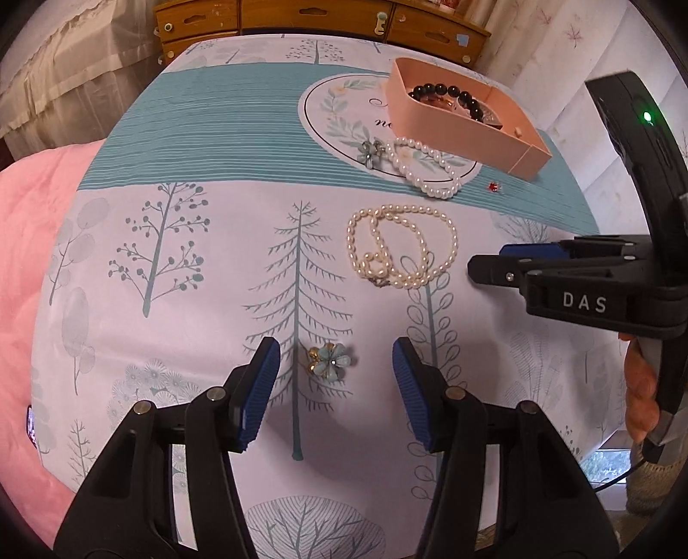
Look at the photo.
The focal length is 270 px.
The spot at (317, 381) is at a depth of 13.8 cm.
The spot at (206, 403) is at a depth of 6.6 cm.
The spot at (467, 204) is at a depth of 20.5 cm.
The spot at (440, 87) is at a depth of 23.6 cm.
